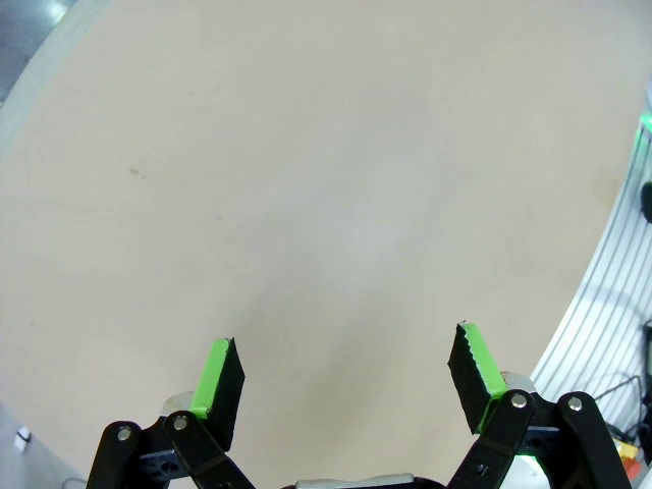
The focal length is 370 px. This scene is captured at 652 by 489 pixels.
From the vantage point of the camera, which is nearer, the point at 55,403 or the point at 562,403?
the point at 562,403

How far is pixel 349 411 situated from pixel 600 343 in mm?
480

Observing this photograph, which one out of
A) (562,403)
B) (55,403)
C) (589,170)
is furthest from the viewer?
(589,170)

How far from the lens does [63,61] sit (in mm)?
294

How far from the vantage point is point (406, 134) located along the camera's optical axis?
0.32 metres

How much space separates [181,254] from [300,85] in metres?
0.18

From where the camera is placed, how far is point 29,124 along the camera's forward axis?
0.29 meters

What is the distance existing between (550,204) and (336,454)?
32.8 cm

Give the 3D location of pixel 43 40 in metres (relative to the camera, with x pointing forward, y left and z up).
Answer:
(0.291, 0.333, 0.247)

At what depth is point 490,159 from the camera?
1.068 ft

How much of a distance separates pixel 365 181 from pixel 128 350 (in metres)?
0.27

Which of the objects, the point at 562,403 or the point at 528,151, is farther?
the point at 528,151

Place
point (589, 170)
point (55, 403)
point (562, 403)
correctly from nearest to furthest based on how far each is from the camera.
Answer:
1. point (562, 403)
2. point (55, 403)
3. point (589, 170)

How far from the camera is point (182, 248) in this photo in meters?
0.31

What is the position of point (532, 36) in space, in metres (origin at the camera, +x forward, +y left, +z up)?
(0.331, -0.239, 0.248)

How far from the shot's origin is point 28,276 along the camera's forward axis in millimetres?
293

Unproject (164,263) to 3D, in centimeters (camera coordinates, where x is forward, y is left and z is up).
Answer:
(30.5, 14.2, -1.2)

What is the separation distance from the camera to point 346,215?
316 millimetres

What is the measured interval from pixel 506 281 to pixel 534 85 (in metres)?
0.22

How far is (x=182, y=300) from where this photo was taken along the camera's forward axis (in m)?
0.31

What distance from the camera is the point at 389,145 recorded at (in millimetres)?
318

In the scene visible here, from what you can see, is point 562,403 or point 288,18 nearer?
point 562,403

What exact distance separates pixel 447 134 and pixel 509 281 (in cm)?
15.2
